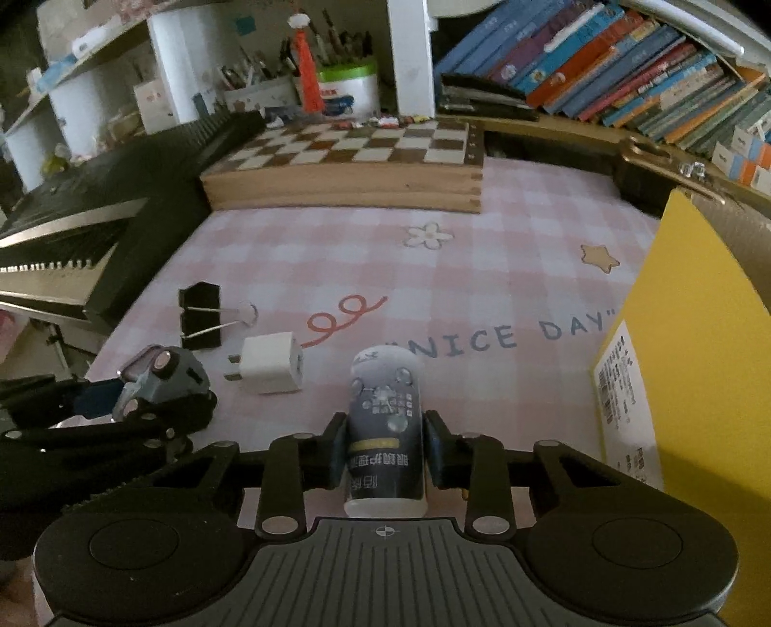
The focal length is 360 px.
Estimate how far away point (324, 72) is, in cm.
39.4
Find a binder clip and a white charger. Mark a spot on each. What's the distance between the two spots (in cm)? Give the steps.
Binder clip: at (202, 316), depth ~ 20.4 cm
White charger: at (272, 363), depth ~ 17.8 cm
Offset across the image ~ 6.2 cm
Depth offset = 20.4 - 17.8 = 2.6 cm
Distance = sqrt(offset across the image**2 + depth offset**2) = sqrt(6.2**2 + 2.6**2) = 6.7 cm
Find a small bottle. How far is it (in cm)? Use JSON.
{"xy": [385, 425], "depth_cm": 12.2}
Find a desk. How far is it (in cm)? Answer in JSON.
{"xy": [506, 289], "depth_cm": 23.3}
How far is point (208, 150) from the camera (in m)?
0.360
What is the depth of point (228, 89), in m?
0.513
